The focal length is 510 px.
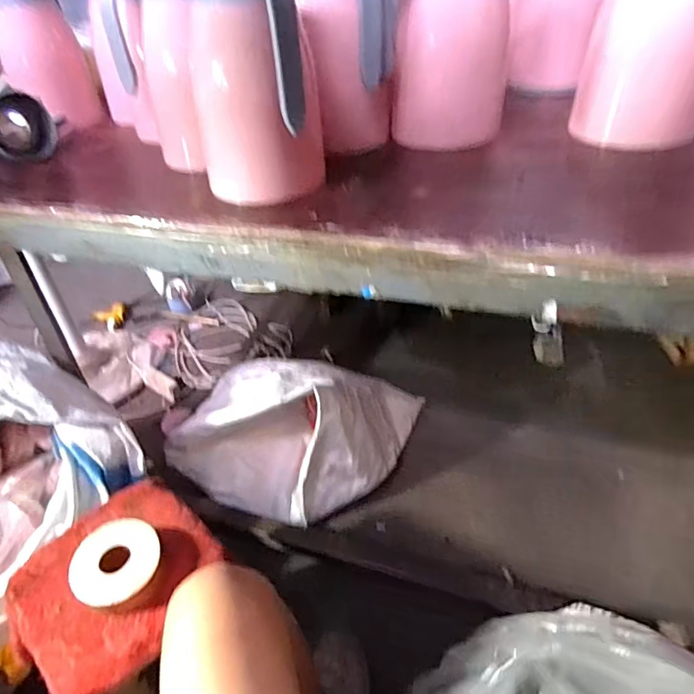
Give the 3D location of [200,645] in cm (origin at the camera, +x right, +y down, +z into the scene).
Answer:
(-12.9, 26.4, 42.4)

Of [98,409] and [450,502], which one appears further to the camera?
[450,502]

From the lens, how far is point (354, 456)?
950mm

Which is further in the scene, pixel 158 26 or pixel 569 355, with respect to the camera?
pixel 569 355

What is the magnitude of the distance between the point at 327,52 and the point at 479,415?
108.1 centimetres

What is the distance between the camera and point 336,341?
62.10 inches

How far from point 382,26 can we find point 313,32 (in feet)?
0.252

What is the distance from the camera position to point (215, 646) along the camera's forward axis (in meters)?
0.418

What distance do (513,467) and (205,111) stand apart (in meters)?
0.929

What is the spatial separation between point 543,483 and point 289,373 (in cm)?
59.2

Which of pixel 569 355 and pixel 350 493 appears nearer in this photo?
pixel 350 493

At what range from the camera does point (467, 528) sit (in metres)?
0.994

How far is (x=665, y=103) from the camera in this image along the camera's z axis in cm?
62.9

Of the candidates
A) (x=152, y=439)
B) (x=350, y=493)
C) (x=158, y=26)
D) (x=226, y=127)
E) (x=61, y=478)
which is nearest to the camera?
(x=226, y=127)

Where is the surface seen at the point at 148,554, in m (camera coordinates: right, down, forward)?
(-0.223, 0.233, 0.540)

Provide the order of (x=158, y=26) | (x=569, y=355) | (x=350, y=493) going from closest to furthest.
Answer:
(x=158, y=26), (x=350, y=493), (x=569, y=355)

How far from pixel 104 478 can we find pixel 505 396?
104.8 centimetres

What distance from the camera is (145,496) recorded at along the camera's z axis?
0.649m

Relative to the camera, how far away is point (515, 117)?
73.5 centimetres

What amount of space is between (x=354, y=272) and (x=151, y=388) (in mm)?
1088

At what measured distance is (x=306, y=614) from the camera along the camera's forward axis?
0.885 m

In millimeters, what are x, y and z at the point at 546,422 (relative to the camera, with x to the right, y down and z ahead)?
(505, 197, 1341)

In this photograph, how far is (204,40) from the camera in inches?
20.51
